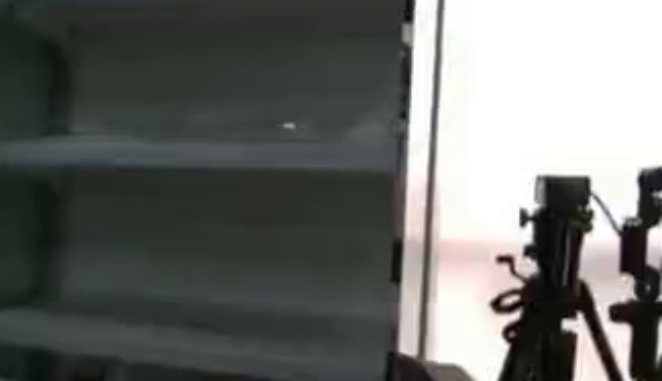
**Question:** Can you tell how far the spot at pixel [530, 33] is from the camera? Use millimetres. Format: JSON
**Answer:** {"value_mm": 1580}

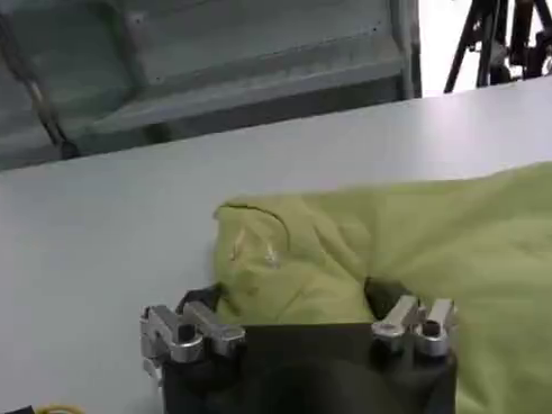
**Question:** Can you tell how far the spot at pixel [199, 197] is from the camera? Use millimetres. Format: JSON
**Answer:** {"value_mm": 388}

